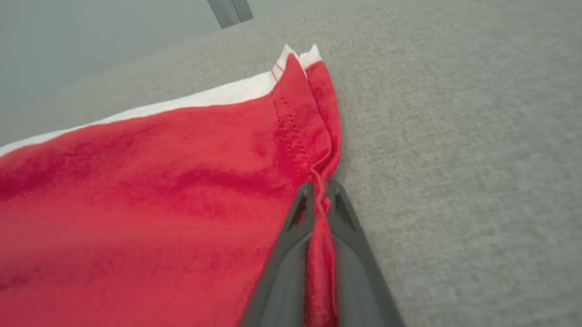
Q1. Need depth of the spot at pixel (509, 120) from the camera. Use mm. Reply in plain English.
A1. Measured from the camera, the spot at pixel (509, 120) is 97 mm away.

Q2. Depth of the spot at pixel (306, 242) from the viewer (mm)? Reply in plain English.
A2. The depth of the spot at pixel (306, 242) is 75 mm.

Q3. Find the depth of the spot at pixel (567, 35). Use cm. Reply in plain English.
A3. The distance from the camera to the spot at pixel (567, 35) is 11.7 cm.

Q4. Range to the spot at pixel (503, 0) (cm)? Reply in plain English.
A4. The spot at pixel (503, 0) lies at roughly 15.2 cm from the camera.

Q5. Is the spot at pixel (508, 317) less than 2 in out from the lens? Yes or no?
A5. No

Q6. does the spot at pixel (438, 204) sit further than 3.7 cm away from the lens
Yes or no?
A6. Yes

